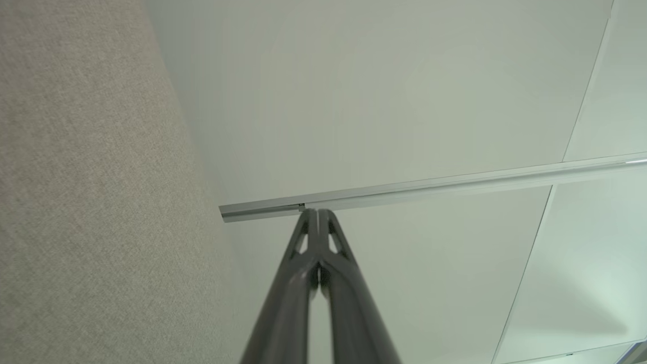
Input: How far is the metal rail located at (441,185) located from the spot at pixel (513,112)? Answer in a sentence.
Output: The metal rail located at (441,185) and the spot at pixel (513,112) are 26.1 centimetres apart.
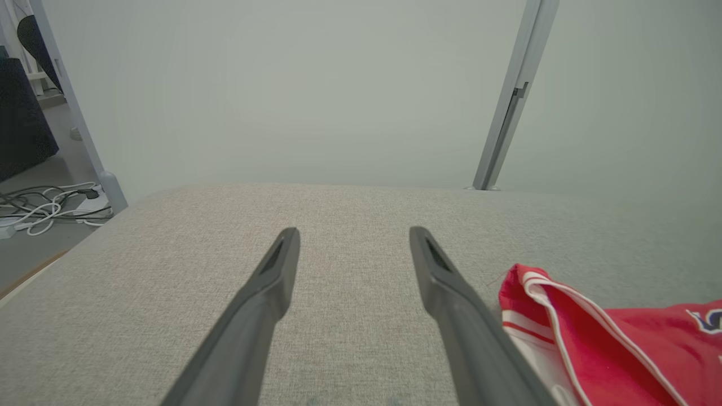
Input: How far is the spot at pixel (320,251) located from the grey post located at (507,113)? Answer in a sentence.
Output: The spot at pixel (320,251) and the grey post located at (507,113) are 62.0 centimetres apart.
